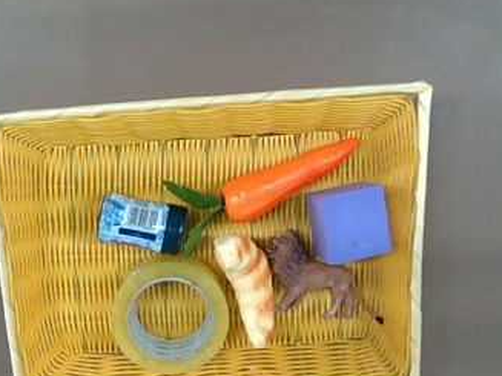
From the camera's view, the space between the toy carrot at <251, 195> and the tape lies on which side of the tape, left or right?
Right

The arm nudges the small blue-labelled bottle at <155, 226> directly toward the toy carrot. In which image direction does the small blue-labelled bottle at <155, 226> move, left or right?
Right

Suppose the tape gets flicked horizontally so it leaves the picture as soon as possible. Does it go left or right?
Left

